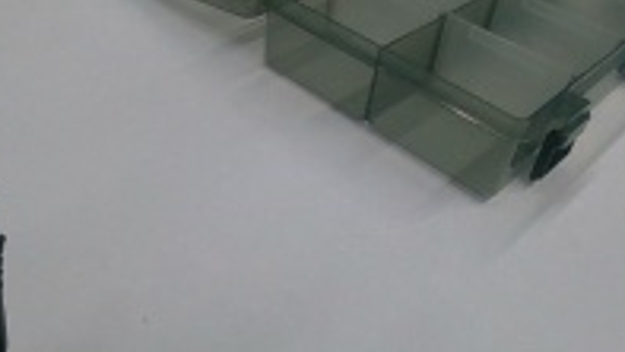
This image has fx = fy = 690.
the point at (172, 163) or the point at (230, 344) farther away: point at (172, 163)
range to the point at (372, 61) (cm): 28.0
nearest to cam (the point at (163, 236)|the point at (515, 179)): point at (163, 236)
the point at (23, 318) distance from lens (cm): 21.5
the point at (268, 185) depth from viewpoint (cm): 27.3
